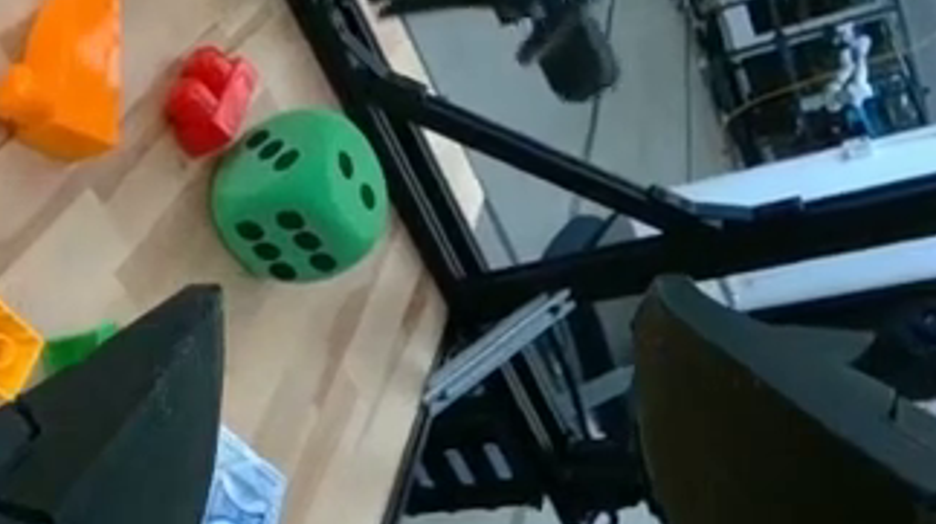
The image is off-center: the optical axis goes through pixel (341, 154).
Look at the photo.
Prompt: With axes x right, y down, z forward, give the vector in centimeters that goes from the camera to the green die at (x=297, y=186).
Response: (-2.4, 1.9, 52.5)

